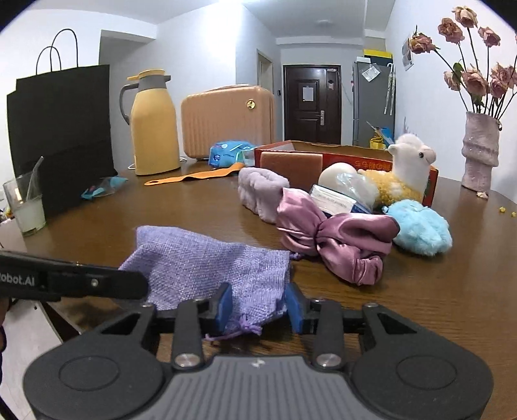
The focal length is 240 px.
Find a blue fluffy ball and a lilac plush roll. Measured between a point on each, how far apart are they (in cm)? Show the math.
Blue fluffy ball: at (420, 226), depth ≈ 20.2 cm
Lilac plush roll: at (262, 190), depth ≈ 27.5 cm
Difference in the image plane ≈ 16.3 cm
Depth difference = 27.5 - 20.2 = 7.3 cm
Straight-line distance = sqrt(difference in the image plane^2 + depth difference^2) = sqrt(16.3^2 + 7.3^2) = 17.9 cm
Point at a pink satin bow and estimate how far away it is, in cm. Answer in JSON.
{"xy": [336, 239], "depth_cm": 17.9}
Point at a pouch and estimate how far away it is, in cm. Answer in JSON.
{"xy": [210, 268], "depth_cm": 16.2}
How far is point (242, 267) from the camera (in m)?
0.161
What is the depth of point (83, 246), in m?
0.243
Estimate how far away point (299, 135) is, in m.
4.524
